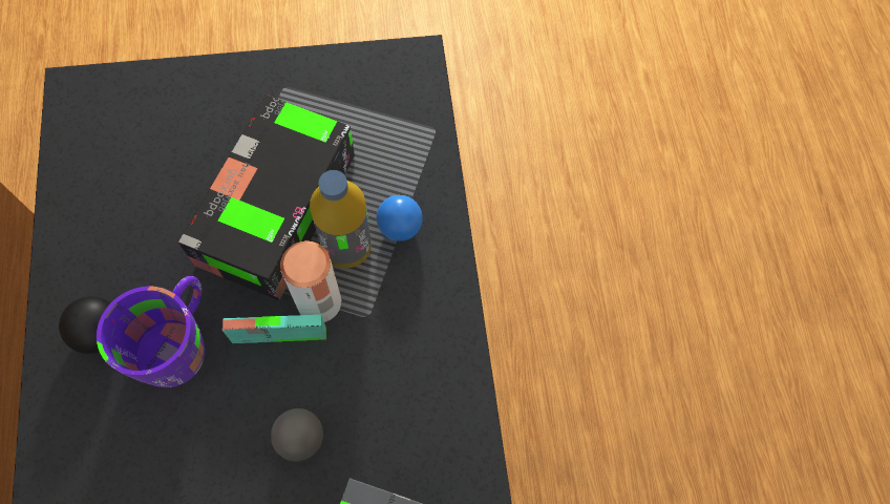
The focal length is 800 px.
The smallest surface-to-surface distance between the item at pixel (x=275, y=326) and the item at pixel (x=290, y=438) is 87 millimeters.
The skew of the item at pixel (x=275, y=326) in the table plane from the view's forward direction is 83°.
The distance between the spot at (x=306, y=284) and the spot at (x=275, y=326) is 92 millimeters.
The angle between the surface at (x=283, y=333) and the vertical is 0°.
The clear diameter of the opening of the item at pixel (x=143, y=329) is 89 millimeters.
